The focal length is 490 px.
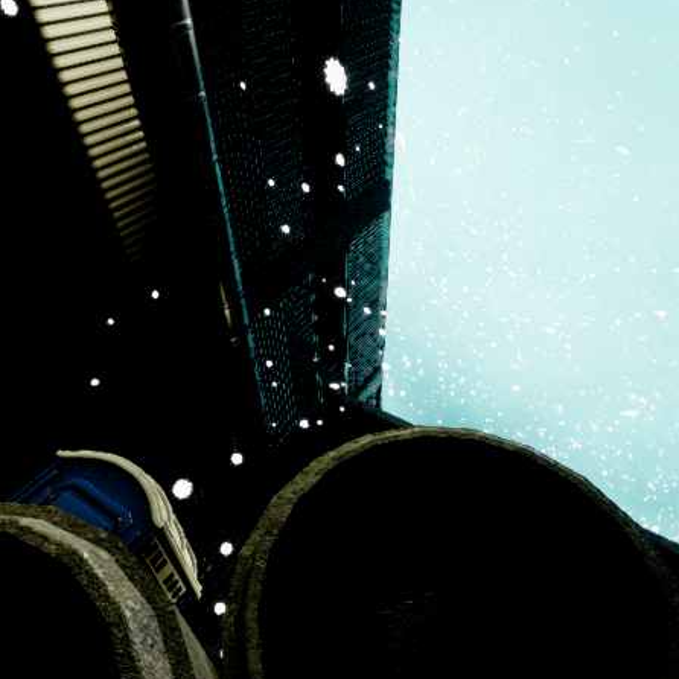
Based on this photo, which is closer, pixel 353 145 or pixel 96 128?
pixel 96 128

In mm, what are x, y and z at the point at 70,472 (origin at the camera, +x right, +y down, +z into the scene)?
(-2712, 1362, 4879)

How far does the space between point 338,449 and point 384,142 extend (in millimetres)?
13625

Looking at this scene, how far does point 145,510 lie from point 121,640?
3.46 metres

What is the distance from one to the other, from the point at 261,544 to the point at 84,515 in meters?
3.00

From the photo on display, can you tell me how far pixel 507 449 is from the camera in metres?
2.64

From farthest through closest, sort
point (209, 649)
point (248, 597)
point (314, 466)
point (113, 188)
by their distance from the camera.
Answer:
point (113, 188) > point (209, 649) > point (314, 466) > point (248, 597)

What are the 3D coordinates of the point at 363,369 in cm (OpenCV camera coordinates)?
(97, 125, 1943)

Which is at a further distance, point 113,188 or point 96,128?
point 113,188

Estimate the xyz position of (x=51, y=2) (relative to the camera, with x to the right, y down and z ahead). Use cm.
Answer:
(-360, -420, 629)

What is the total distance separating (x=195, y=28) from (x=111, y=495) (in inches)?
292

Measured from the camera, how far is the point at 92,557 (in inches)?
62.3

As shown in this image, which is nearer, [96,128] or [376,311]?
[96,128]

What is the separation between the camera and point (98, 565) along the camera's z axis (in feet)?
5.13

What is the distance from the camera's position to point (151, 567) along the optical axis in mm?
4495

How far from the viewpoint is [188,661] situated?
143 cm

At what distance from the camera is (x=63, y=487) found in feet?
15.3

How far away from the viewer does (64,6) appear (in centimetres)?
644

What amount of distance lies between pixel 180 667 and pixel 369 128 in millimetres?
14115

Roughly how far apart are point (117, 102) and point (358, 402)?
6.78m

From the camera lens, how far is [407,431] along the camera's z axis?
2.75m

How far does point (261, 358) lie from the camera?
13.0 metres

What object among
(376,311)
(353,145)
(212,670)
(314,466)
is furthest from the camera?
(376,311)
